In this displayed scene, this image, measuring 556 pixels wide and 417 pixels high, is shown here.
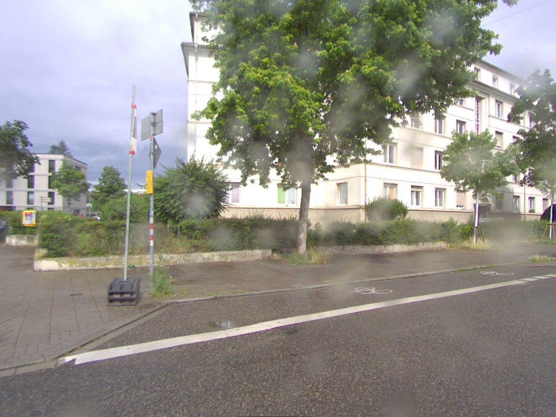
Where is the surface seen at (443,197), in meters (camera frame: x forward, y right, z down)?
(29.76, 14.31, -0.92)

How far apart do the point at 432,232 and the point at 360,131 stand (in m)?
9.55

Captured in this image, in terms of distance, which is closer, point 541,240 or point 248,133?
point 248,133

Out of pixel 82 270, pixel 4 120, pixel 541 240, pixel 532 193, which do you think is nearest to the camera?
pixel 82 270

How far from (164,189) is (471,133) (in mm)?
15041

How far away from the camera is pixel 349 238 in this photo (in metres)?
13.8

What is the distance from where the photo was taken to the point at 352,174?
80.8 feet

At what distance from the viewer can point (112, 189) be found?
4664 cm

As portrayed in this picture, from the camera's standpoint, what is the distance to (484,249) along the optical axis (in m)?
15.5

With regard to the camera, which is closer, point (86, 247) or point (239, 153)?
point (86, 247)

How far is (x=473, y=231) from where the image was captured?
1715cm

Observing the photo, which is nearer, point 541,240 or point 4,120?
point 4,120

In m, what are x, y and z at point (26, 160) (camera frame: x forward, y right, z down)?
(19.50, -14.47, -2.65)

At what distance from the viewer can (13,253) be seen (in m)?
10.9

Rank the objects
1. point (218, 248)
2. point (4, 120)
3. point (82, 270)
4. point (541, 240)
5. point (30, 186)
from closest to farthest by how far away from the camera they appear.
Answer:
point (82, 270) < point (218, 248) < point (4, 120) < point (541, 240) < point (30, 186)

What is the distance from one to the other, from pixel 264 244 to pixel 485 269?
21.9ft

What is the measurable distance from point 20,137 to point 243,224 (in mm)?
14155

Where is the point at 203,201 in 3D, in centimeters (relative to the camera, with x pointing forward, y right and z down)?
(1427, -311, -28)

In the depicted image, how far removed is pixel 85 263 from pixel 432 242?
14.9 m

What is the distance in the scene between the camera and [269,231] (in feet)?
38.7

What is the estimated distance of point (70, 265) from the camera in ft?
27.9

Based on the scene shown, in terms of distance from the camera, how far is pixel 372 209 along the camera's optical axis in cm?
1900

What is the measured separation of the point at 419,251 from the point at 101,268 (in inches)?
475
